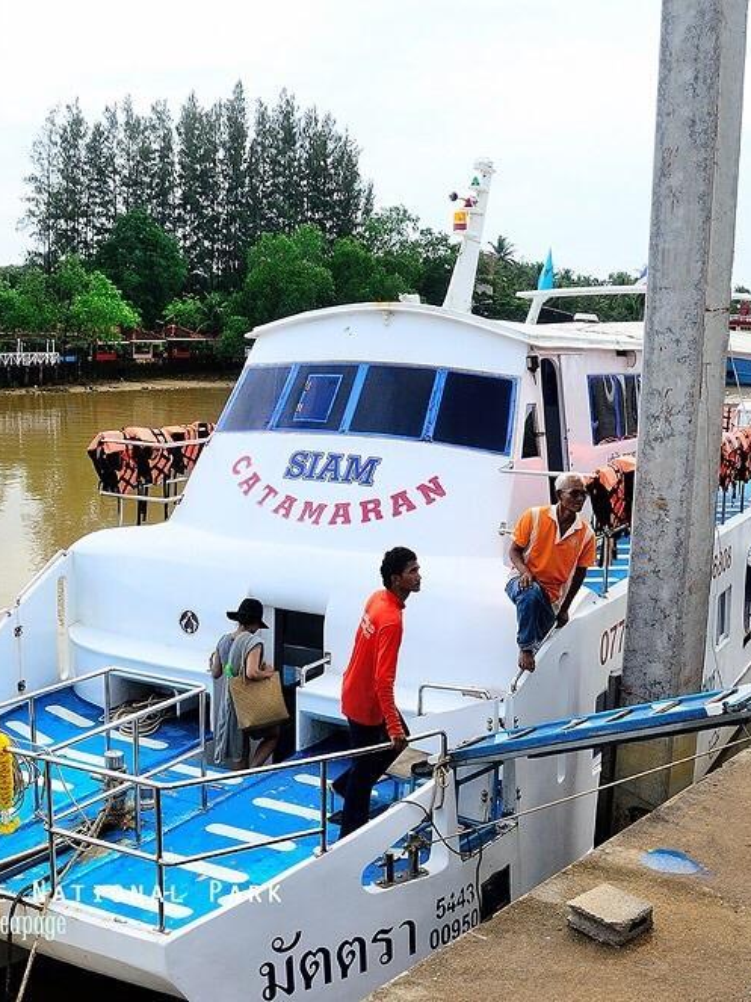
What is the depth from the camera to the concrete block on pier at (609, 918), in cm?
400.4
